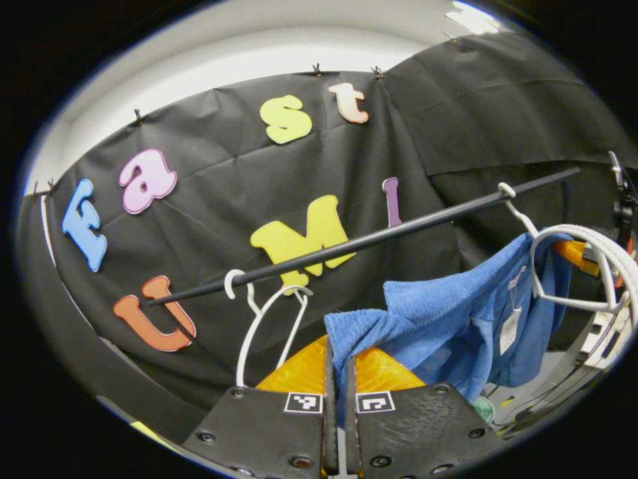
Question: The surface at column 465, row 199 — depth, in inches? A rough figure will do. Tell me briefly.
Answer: The distance from the camera to the surface at column 465, row 199 is 31 in.

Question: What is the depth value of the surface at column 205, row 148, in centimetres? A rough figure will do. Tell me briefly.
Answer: The surface at column 205, row 148 lies at roughly 53 cm from the camera.

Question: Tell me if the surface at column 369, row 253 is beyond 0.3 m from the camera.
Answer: Yes.

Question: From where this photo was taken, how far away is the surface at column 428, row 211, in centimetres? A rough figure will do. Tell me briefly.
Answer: The z-distance from the camera to the surface at column 428, row 211 is 93 cm.

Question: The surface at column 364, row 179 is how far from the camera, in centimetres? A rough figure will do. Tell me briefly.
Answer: The surface at column 364, row 179 appears at a camera distance of 78 cm.

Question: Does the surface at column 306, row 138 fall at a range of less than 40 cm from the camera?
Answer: No.

